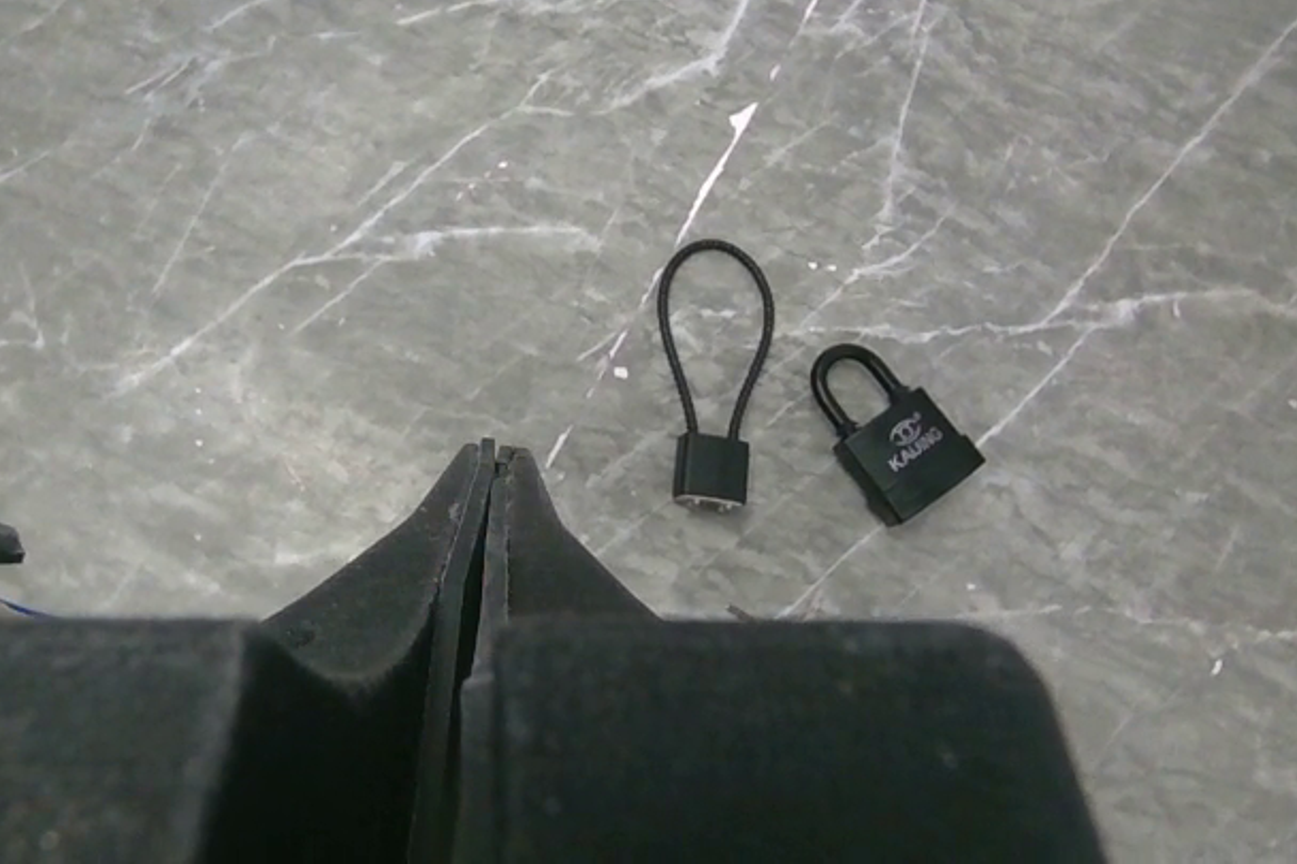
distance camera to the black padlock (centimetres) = 44.5
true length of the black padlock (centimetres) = 8.7
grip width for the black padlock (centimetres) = 5.5
